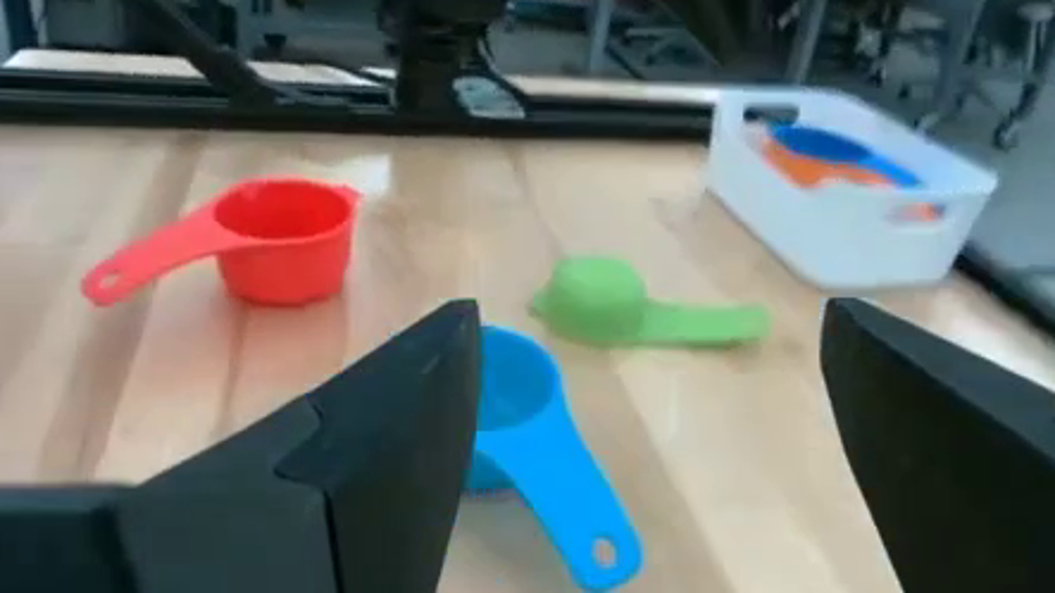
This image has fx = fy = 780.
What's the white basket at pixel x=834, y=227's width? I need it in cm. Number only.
19.6
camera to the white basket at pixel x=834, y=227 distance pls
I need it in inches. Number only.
19.4
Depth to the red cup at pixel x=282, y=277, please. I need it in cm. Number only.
39.6
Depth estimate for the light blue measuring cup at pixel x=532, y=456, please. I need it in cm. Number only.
28.5
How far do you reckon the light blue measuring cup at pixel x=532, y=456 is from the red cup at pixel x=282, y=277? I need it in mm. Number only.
182
